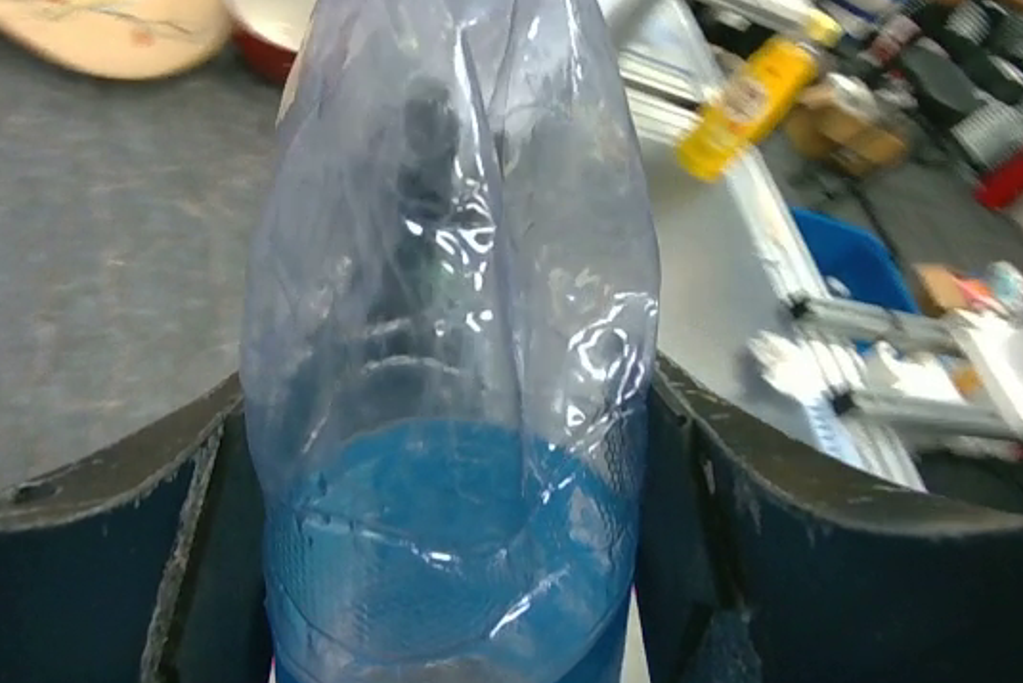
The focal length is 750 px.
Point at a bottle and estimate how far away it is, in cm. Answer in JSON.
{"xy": [450, 370], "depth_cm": 8.4}
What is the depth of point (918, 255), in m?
2.869
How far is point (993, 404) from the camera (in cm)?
84.4
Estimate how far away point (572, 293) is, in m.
0.092
